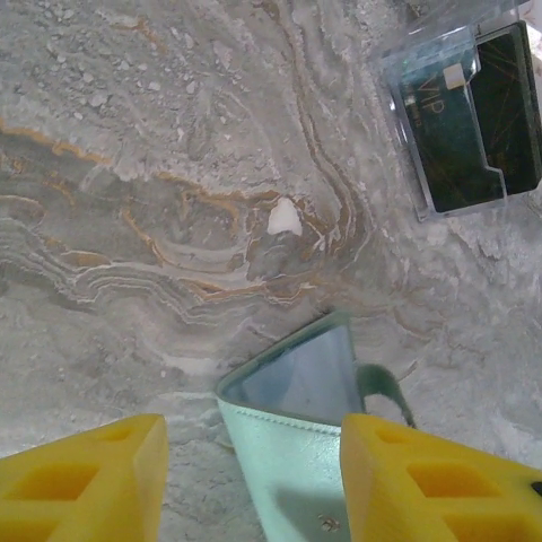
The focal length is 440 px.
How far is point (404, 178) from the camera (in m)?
0.262
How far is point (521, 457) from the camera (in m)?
0.429
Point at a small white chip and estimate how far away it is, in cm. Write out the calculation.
Pixel: (283, 217)
Opposite edges: (284, 231), (285, 196)
Size in pixels = √((285 − 284)² + (231 − 196)²) = 35 px
Physical size ≈ 1.6 cm
Depth = focal length × physical size / size in pixels = 440 × 1.6 / 35 = 20.1 cm
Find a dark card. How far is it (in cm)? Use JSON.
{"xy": [469, 112], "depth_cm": 22.9}
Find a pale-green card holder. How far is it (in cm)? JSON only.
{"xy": [293, 453], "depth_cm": 18.0}
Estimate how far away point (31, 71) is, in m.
0.140
